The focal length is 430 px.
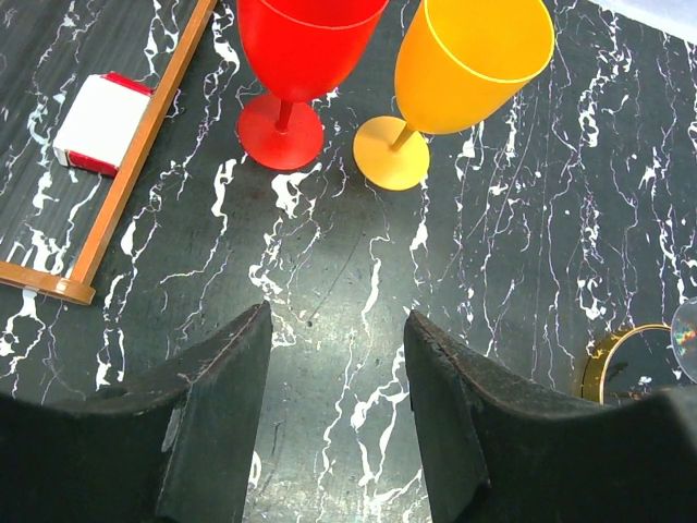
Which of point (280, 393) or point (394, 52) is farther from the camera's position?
point (394, 52)

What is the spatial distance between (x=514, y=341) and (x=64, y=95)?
0.43 metres

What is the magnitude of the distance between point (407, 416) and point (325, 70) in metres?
0.27

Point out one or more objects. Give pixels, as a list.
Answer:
- orange glass [474, 59]
- red glass [305, 44]

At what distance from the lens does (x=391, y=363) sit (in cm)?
35.4

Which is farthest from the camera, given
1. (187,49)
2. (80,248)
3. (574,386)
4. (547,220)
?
(547,220)

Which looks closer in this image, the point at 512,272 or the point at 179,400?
the point at 179,400

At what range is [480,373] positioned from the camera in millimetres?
89

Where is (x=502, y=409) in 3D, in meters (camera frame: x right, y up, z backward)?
(0.023, -0.021, -0.061)

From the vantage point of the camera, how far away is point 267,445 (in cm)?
31.7

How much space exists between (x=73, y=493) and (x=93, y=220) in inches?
12.61

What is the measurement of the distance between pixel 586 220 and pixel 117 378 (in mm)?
453

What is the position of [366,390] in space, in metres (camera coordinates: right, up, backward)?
(0.021, -0.101, -0.344)

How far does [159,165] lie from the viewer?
34.3cm

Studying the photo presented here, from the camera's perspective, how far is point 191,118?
35.8 cm

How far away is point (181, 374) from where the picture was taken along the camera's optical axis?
0.285 ft

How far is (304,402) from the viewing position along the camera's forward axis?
330 mm

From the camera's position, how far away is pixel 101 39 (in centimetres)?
35.2
